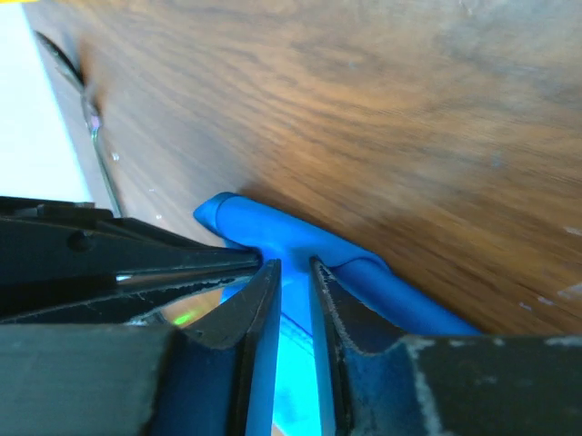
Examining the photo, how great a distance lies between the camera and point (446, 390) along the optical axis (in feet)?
0.100

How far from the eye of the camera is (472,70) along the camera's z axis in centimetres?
8.0

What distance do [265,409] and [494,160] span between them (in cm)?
8.3

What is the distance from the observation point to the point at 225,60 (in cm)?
15.0

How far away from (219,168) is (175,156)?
0.058 m

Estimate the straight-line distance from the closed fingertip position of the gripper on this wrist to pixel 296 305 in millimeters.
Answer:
29

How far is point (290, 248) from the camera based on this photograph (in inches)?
5.95

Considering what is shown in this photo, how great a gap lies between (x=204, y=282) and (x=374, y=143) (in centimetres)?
10.0

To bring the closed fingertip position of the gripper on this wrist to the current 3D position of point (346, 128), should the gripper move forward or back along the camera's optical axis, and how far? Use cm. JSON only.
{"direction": "back", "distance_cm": 3.5}

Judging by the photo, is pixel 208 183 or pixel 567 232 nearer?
pixel 567 232

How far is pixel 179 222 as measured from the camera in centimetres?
27.5

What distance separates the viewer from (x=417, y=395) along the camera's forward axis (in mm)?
31

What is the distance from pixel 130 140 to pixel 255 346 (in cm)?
27.2

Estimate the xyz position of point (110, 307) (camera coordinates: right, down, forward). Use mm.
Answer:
(-74, 33, 140)

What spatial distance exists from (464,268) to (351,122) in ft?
0.181

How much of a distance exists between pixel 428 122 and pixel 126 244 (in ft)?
0.395

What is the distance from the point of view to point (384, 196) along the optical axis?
11.3cm

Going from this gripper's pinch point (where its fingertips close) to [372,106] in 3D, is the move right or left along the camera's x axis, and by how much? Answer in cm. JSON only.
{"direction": "right", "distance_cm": 2.3}

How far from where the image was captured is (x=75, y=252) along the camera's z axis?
0.130 metres

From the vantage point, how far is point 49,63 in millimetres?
420

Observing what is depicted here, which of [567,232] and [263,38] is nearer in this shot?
[567,232]

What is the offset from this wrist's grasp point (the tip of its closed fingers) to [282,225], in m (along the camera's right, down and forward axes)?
(-0.005, -0.017, 0.000)

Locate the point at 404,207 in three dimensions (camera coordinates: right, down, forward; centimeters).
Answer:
(3.2, -0.5, 10.9)

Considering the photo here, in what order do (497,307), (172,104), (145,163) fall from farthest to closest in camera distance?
(145,163), (172,104), (497,307)

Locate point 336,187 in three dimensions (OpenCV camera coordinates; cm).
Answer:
(1.4, -1.3, 12.9)

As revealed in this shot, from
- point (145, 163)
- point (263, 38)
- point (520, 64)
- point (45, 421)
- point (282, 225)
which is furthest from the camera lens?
point (145, 163)
